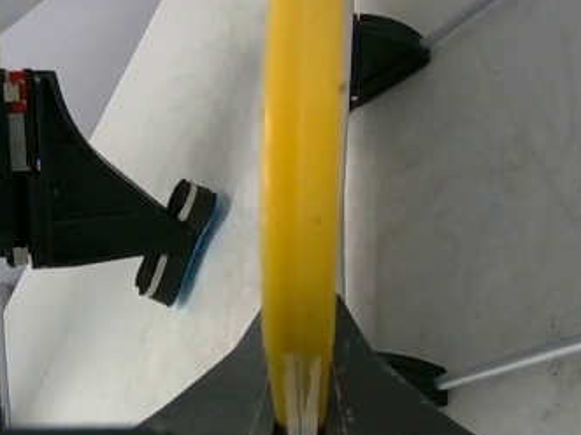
> How much distance separates the camera from the spot at pixel column 539, row 146, in mm? Leave out the unit.
227
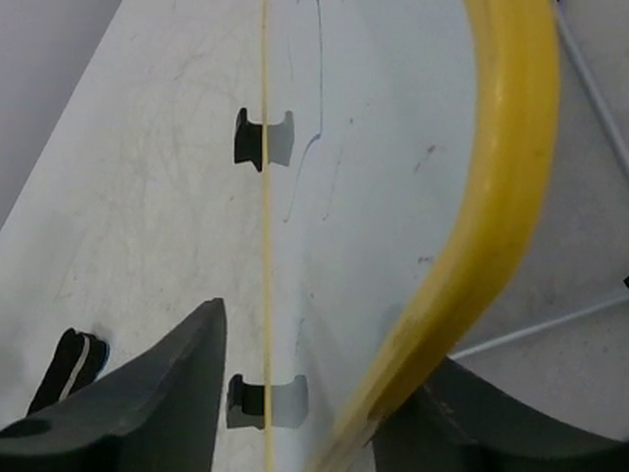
> How much distance separates the camera from the spot at pixel column 144, row 122, in mm? Leave out the unit.
504
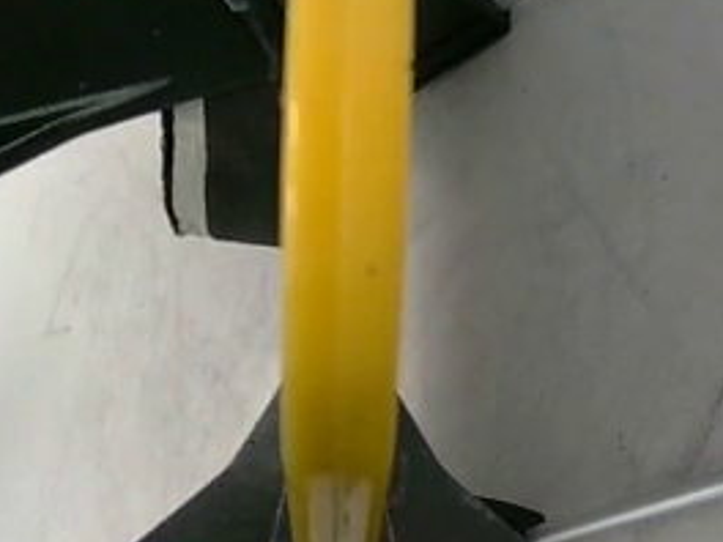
> How much distance separates the camera from the spot at pixel column 469, row 463, in mm? Leave out the unit.
251
